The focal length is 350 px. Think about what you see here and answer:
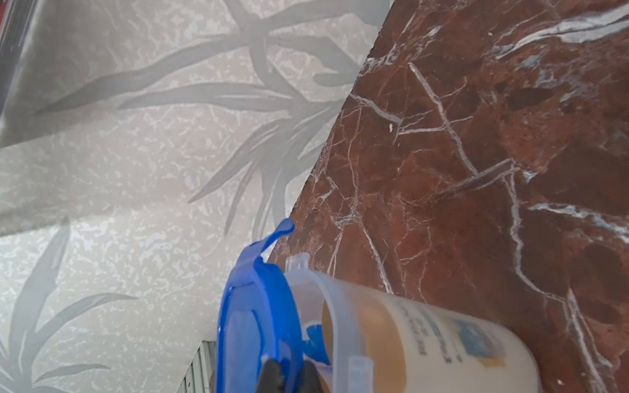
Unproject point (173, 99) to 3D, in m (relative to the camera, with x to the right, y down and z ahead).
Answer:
(-0.173, -0.111, 0.413)

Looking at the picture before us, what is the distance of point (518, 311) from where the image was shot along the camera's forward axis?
21.8 centimetres

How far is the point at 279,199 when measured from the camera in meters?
0.526

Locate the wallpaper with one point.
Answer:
(146, 181)

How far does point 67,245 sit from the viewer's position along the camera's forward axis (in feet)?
1.436

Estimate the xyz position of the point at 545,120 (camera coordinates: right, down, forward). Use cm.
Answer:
(14.3, -4.6, 23.3)

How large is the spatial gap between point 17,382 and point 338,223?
1.696 ft

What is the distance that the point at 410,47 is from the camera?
0.355m

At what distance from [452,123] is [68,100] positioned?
39.6 cm

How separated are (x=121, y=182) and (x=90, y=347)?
25.4 centimetres

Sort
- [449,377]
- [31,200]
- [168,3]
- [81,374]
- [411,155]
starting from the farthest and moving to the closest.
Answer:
1. [81,374]
2. [31,200]
3. [168,3]
4. [411,155]
5. [449,377]

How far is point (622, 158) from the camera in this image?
196 mm

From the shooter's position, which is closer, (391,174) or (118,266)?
(391,174)

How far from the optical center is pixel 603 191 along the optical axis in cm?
19.9

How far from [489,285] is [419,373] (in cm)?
10.8

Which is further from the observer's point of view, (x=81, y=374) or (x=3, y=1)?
(x=81, y=374)

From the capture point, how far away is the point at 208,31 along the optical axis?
39.6cm

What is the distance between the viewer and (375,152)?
1.172 ft
